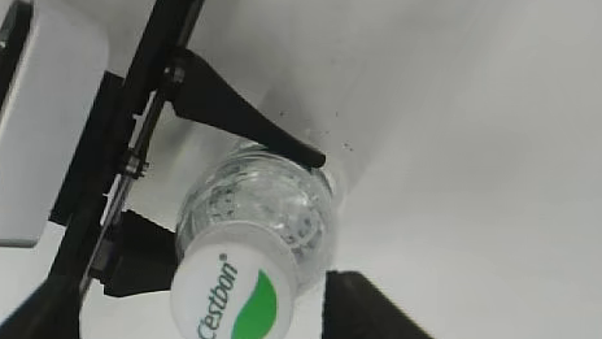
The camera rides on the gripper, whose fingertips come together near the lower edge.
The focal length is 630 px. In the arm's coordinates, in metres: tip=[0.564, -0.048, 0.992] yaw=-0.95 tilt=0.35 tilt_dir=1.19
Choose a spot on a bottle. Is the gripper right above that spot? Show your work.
Bottle: at (265, 207)
Going straight down, the gripper lands at: (229, 271)
Error right in the image ~ 0.003 m
Error up in the image ~ 0.006 m
Image right, in the arm's axes = (cos(yaw), sin(yaw)) = (cos(-0.95), sin(-0.95)) = (0.582, -0.813)
Image up, in the arm's axes = (-sin(yaw), cos(yaw)) = (0.813, 0.582)
Move = error right * image right + error up * image up = 0.003 * (0.582, -0.813) + 0.006 * (0.813, 0.582) = (0.007, 0.001) m
New position = tip + move = (0.564, -0.048) + (0.007, 0.001) = (0.571, -0.047) m
Length of the move = sqrt(0.007**2 + 0.001**2) = 0.007 m
Lined up (within 0.02 m)? 0.007 < 0.02, so yes
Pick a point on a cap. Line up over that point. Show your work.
Cap: at (232, 303)
Going straight down, the gripper lands at: (229, 271)
Error right in the image ~ 0.001 m
Error up in the image ~ -0.008 m
Image right, in the arm's axes = (cos(yaw), sin(yaw)) = (cos(-0.95), sin(-0.95)) = (0.582, -0.813)
Image up, in the arm's axes = (-sin(yaw), cos(yaw)) = (0.813, 0.582)
Move = error right * image right + error up * image up = 0.001 * (0.582, -0.813) + (-0.008) * (0.813, 0.582) = (-0.006, -0.005) m
New position = tip + move = (0.564, -0.048) + (-0.006, -0.005) = (0.558, -0.053) m
Length of the move = sqrt((-0.006)**2 + (-0.005)**2) = 0.008 m
Already lined up (within 0.02 m)? 0.008 < 0.02, so yes
